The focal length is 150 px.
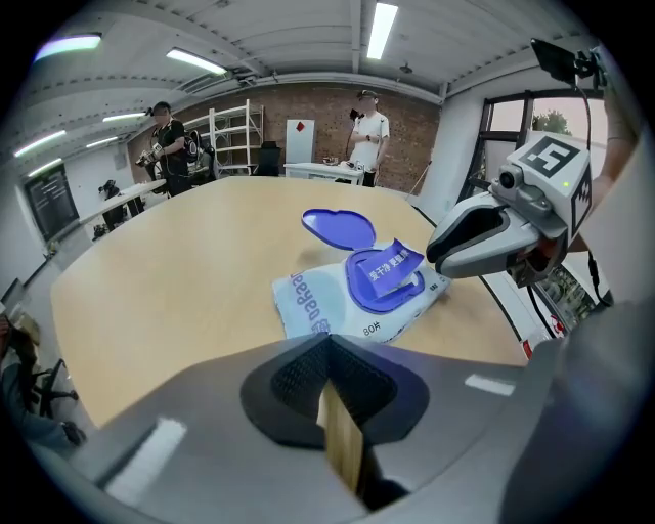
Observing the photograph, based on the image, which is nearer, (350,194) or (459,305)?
(459,305)

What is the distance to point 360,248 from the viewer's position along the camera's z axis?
0.182 meters

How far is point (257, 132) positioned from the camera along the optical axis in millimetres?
2858

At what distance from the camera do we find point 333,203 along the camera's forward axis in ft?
1.594

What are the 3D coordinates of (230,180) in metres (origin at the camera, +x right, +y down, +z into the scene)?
(-0.546, -0.451, 0.729)

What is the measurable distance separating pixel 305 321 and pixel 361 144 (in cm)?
218.7

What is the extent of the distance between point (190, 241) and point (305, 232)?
0.783 feet

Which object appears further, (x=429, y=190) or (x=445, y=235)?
(x=429, y=190)

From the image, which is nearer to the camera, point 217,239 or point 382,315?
point 382,315

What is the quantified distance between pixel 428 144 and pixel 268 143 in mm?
3556

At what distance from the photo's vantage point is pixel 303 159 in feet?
8.984

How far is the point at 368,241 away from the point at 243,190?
1.953 feet

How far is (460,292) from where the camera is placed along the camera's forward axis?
0.206 m

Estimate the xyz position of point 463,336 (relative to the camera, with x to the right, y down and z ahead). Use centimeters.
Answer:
(17.0, 9.5, 14.4)

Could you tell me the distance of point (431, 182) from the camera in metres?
2.811

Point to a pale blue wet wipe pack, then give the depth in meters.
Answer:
(313, 302), 0.143 meters

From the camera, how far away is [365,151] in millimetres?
1679

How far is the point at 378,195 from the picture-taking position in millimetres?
651
